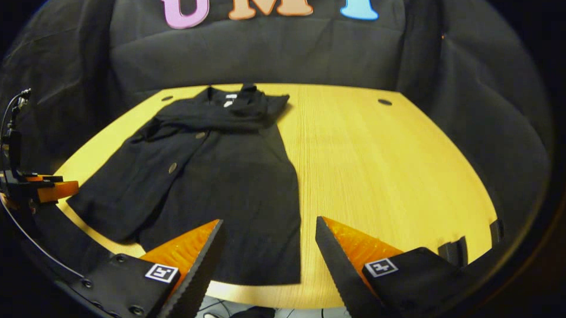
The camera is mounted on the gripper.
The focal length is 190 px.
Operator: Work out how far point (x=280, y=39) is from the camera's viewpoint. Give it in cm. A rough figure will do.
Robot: about 67 cm
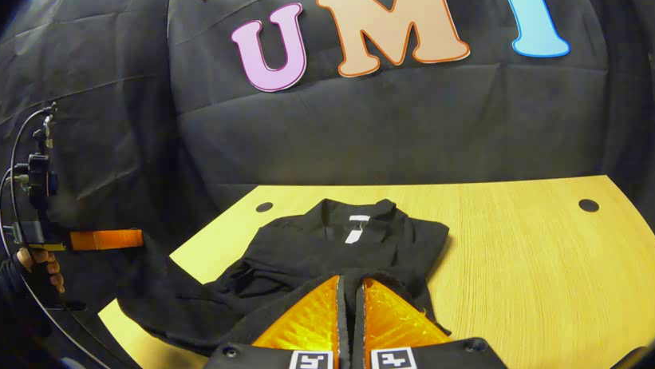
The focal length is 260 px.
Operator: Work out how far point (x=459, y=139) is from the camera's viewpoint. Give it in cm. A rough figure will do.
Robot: about 63 cm
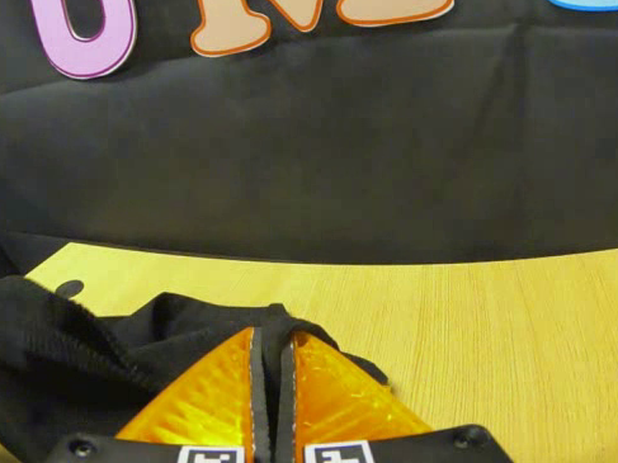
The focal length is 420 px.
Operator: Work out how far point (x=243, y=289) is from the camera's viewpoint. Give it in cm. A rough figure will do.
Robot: about 58 cm
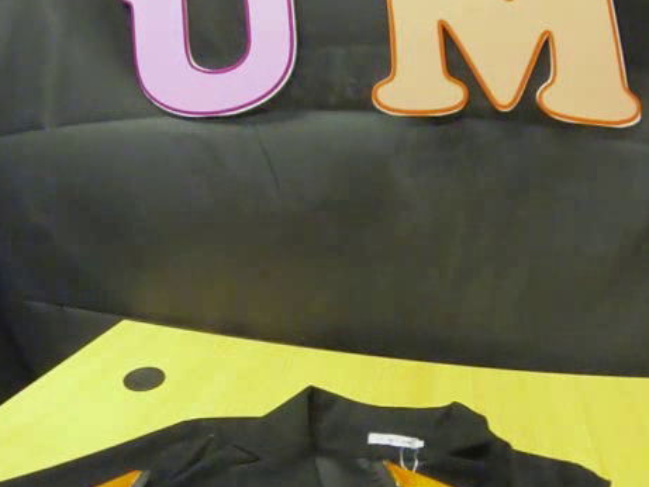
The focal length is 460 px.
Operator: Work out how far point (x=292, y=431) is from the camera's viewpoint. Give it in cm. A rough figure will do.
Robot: about 41 cm
